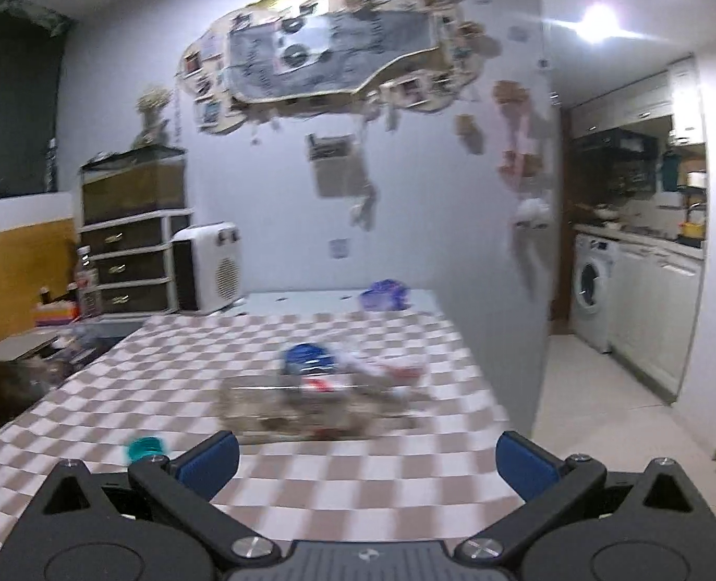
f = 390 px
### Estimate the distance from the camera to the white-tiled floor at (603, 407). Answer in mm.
1750

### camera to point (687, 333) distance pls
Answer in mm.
1512

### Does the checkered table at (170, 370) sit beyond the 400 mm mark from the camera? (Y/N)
Y

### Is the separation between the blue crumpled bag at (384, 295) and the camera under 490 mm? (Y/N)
N

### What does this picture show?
A gripper reaches toward a checkered tabletop holding a clear plastic bottle and a few other items, with a kitchen visible to the right.

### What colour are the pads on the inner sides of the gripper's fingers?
Dark blue

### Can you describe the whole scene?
A table with a checkered cover stands in a home, with a clear bottle lying on its side and some small items on top. Behind it are a pale wall with a large decorated hanging, a small drawer unit and a white boxy appliance. On the right, an opening leads to a kitchen with white cabinets and a front-loading washing machine.

